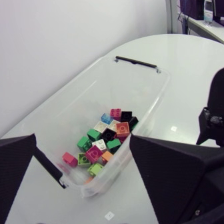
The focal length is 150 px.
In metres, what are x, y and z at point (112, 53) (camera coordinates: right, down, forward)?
(0.009, -0.297, 0.736)

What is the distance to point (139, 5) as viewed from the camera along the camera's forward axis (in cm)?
81.7

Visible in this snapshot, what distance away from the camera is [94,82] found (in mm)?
366

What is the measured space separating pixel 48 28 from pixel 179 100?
20.59 inches

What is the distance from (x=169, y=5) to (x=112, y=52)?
49.1 centimetres

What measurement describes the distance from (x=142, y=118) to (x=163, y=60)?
1.653 ft

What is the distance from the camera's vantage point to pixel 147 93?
36.5 centimetres

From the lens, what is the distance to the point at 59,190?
0.33 meters

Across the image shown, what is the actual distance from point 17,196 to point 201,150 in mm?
445

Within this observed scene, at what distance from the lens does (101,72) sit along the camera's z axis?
37.6 cm

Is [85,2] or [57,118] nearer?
[57,118]

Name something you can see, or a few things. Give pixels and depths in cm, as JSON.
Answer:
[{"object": "container", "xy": [142, 91], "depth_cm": 37.1}]

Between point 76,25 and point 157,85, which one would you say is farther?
point 76,25

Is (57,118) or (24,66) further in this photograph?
(24,66)

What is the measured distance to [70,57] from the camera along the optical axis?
591mm

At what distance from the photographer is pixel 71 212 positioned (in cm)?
28.8

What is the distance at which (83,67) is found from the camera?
2.209ft

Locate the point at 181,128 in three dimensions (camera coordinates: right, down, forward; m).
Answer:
(0.203, 0.051, 0.403)
